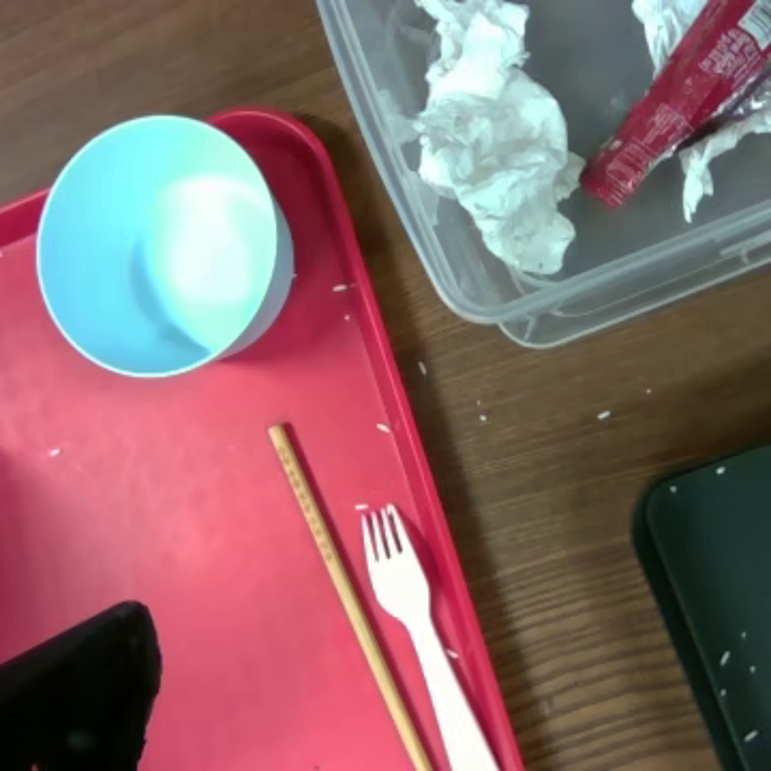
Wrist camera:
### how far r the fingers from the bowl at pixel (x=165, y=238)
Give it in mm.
330 millimetres

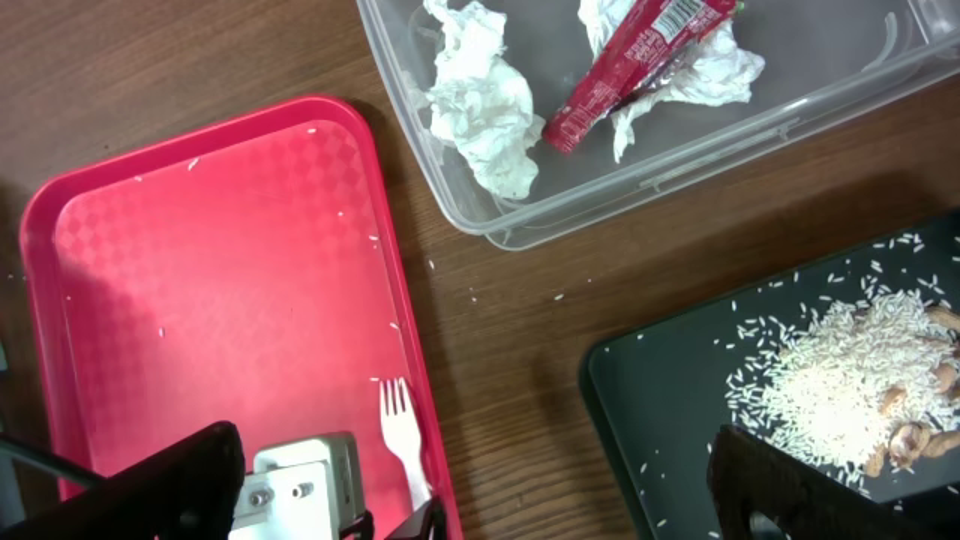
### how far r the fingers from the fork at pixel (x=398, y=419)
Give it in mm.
254 millimetres

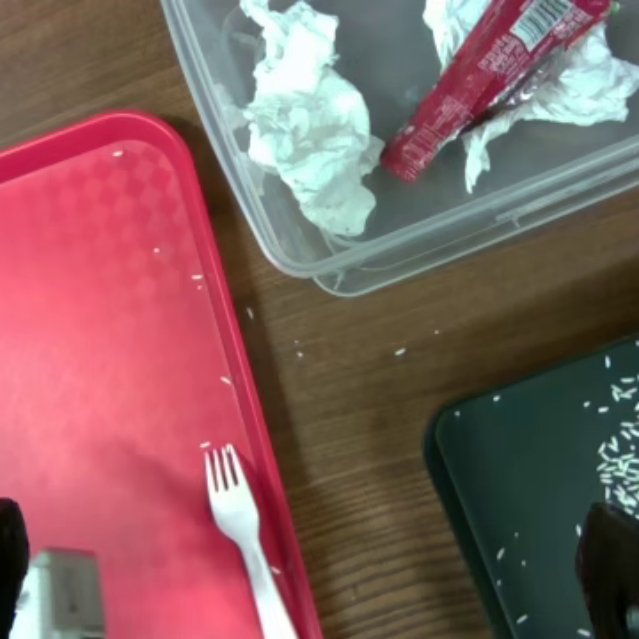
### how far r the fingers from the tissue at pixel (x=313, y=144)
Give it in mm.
236 millimetres

